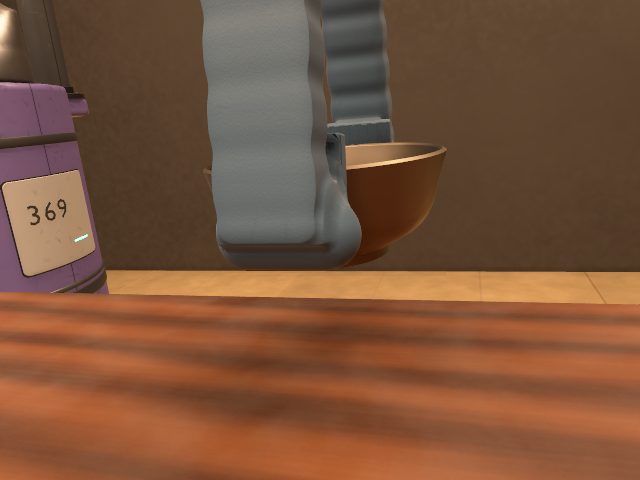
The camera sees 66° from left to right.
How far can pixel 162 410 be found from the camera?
0.226 m

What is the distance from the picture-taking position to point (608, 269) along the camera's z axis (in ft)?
8.731

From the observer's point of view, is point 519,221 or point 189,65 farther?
point 189,65

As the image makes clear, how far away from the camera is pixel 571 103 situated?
250.1 centimetres

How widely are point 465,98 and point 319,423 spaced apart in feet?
8.805

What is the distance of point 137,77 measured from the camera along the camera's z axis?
3139mm

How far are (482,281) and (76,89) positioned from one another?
2.875 metres

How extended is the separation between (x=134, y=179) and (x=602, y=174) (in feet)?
9.351

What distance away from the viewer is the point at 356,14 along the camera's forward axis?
257 millimetres

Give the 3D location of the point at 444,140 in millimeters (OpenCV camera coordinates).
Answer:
(691, -552, 2720)

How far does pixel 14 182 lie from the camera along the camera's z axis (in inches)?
22.73

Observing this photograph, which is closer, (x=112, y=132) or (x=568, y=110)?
(x=568, y=110)

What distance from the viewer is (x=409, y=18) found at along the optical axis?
260.5cm

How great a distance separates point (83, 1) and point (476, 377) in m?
3.633

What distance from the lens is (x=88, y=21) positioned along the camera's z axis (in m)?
3.130

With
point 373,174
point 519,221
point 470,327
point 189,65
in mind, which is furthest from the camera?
point 189,65

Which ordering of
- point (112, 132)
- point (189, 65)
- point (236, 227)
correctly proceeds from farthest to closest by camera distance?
point (112, 132), point (189, 65), point (236, 227)

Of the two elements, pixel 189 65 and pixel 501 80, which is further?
pixel 189 65

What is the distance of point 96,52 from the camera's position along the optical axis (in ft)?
10.409

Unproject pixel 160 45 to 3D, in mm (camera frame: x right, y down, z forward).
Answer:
(-988, -1205, 3037)

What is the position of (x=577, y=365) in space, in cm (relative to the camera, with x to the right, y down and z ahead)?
(12.1, 5.9, 23.1)

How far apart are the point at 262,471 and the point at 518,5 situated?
2786 mm

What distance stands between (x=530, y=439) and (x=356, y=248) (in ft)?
0.334
